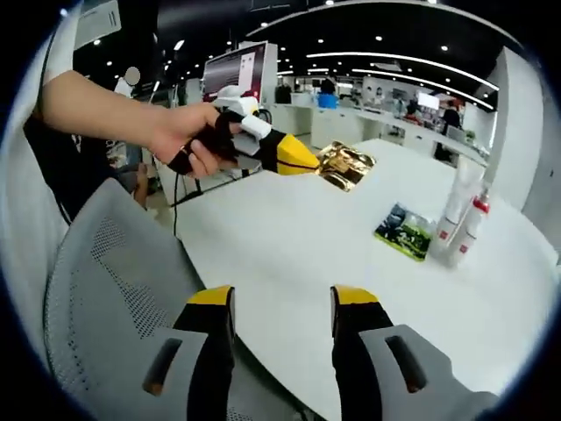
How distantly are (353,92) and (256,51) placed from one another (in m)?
5.495

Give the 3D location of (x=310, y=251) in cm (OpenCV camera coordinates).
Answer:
(4.6, 7.2, 29.5)

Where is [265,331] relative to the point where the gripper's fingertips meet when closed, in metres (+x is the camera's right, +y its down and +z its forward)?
(-0.032, 0.094, 0.058)

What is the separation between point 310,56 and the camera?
13.753 ft

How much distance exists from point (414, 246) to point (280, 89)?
3757mm

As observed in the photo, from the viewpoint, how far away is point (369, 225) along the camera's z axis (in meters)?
0.342

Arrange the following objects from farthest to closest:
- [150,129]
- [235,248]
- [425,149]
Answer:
[425,149], [235,248], [150,129]

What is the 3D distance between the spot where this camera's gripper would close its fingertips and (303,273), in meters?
0.141

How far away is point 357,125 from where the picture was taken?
242.9cm

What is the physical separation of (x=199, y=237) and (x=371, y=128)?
3297 millimetres

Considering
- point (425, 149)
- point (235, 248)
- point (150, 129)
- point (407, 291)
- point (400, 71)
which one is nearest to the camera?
point (150, 129)

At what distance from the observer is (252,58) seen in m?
0.459

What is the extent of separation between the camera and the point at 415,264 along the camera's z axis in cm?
25.2

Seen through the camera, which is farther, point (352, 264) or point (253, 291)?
point (352, 264)

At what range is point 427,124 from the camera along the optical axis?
3009 mm

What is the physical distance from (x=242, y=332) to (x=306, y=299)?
9.5 centimetres

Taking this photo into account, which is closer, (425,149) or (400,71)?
(425,149)

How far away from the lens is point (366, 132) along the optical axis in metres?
2.705

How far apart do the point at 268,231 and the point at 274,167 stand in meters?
0.154

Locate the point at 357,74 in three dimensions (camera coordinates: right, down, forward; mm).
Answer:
(2274, -4045, 4227)

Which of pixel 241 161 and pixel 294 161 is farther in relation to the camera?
pixel 241 161

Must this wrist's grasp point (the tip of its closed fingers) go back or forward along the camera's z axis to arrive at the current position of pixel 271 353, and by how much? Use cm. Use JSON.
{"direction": "forward", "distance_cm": 3.6}

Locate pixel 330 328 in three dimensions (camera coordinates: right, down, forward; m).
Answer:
(0.058, 0.148, 0.187)

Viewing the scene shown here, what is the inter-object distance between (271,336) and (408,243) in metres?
0.286

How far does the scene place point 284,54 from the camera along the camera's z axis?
160.38 inches

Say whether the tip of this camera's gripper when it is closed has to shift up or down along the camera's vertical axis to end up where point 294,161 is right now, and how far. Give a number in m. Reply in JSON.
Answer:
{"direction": "up", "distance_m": 0.105}

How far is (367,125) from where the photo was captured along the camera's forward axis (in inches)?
104.23
